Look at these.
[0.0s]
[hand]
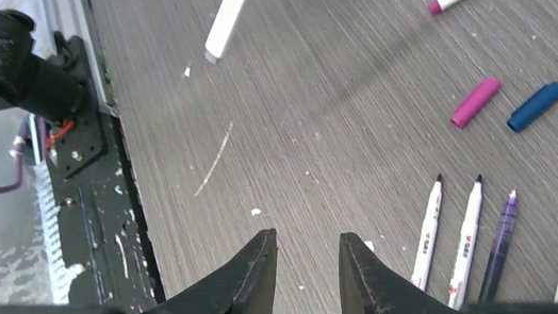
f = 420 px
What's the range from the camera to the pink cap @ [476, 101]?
30 centimetres
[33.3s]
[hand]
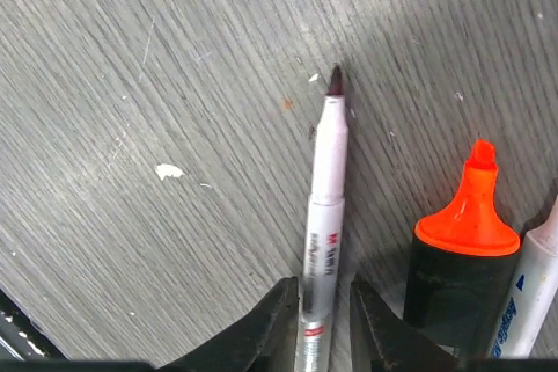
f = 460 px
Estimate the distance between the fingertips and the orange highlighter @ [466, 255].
5 centimetres
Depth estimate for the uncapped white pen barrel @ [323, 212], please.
13 centimetres
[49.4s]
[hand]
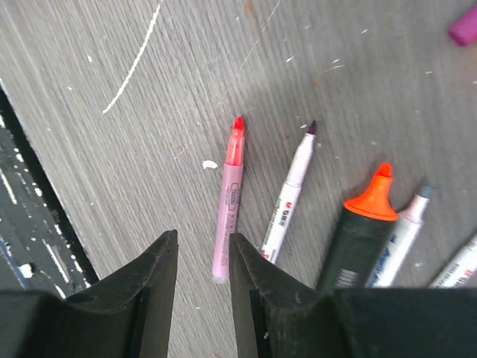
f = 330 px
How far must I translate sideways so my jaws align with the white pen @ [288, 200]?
Right by 5 centimetres
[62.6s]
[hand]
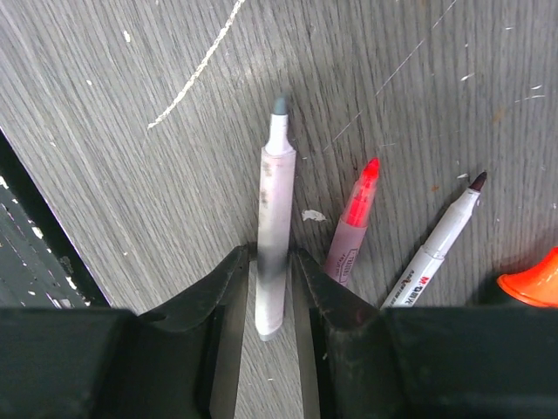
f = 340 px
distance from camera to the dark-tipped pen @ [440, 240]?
13 centimetres
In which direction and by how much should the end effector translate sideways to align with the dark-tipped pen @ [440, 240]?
Right by 7 centimetres
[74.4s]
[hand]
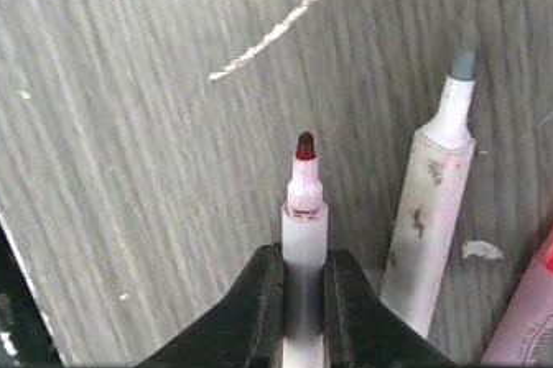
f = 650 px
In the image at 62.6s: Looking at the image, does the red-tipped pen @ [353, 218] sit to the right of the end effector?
Yes
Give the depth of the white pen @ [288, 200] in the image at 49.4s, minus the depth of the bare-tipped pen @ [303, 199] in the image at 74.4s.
6 centimetres
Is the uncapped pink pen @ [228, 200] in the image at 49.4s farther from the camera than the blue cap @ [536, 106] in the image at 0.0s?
No
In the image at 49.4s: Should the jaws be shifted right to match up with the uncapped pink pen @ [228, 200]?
Yes
